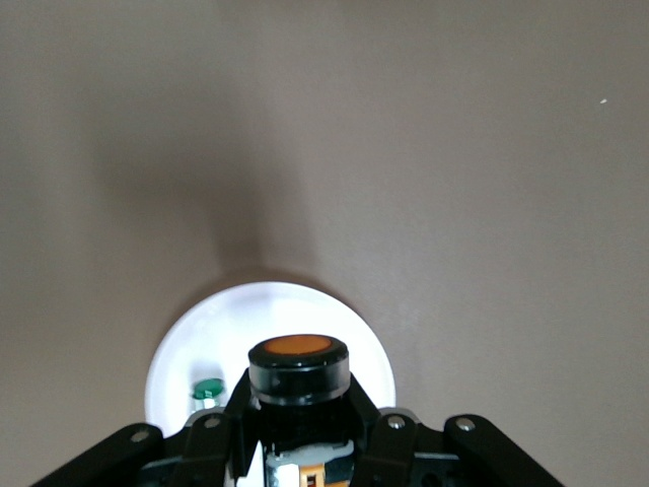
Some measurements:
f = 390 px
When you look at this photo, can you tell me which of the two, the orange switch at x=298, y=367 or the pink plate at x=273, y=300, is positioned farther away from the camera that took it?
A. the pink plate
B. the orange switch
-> A. the pink plate
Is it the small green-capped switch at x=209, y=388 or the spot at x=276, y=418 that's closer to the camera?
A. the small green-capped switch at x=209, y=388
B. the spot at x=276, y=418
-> B. the spot at x=276, y=418
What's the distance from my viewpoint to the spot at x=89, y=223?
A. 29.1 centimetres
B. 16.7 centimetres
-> A. 29.1 centimetres
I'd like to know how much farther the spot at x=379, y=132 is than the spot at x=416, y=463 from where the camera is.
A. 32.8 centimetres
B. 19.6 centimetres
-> B. 19.6 centimetres
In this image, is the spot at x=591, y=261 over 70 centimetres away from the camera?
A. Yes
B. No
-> B. No
